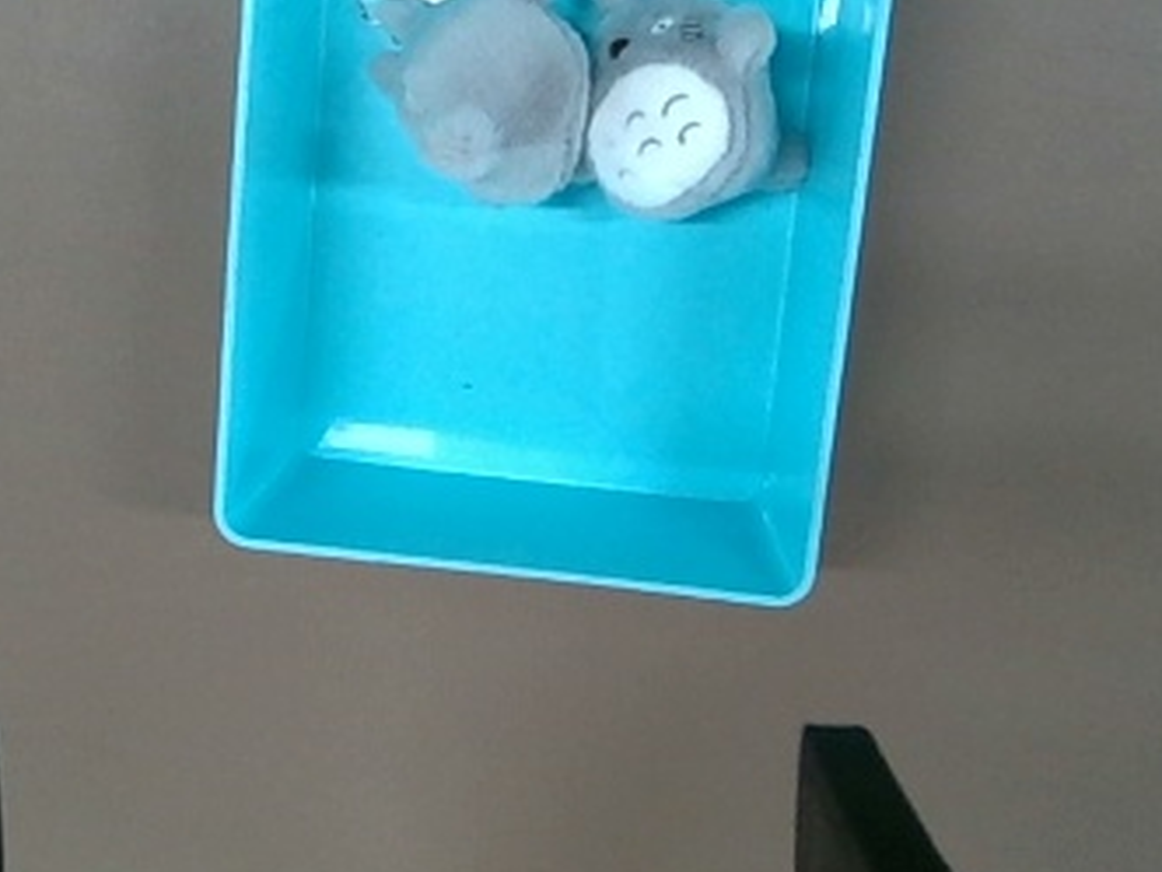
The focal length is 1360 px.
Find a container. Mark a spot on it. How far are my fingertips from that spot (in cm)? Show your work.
Where the fingertips would meet: pixel (398, 804), depth: about 16.4 cm
Container: pixel (547, 369), depth: about 63.1 cm
Ahead = object depth - fingertip depth = 63.1 - 16.4 = 46.7 cm
Right of the fingertips: about 4.0 cm
Down from the fingertips: about -2.6 cm
Total distance = sqrt(ahead^2 + right^2 + down^2) = sqrt(46.7^2 + 4.0^2 + (-2.6)^2) = 46.9 cm
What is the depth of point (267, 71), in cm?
54.4
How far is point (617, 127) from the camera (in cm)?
55.2
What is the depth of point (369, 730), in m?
0.666
